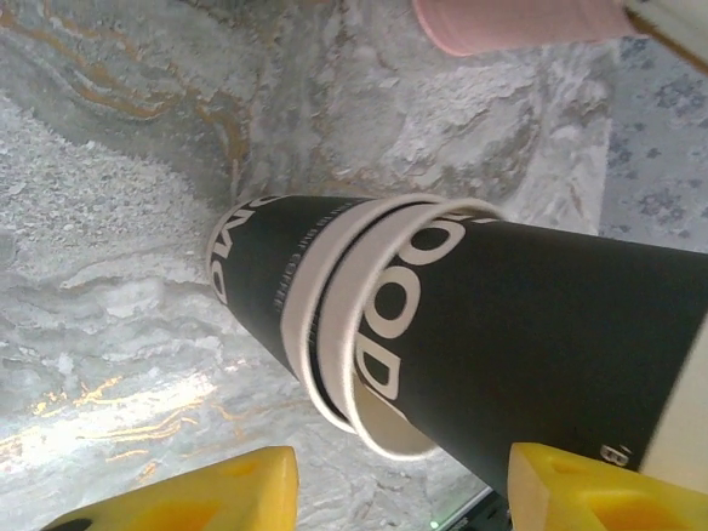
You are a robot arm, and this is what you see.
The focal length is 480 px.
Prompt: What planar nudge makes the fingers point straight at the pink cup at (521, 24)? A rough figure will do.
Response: The offset is 6 cm right and 9 cm up.

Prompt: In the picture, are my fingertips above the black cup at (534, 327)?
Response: No.

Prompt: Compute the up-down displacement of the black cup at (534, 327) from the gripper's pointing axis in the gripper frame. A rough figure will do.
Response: 2 cm up relative to the gripper axis.

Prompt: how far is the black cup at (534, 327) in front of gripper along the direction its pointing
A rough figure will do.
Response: Close to 2 cm.

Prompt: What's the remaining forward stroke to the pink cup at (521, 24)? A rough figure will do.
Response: 21 cm ahead.

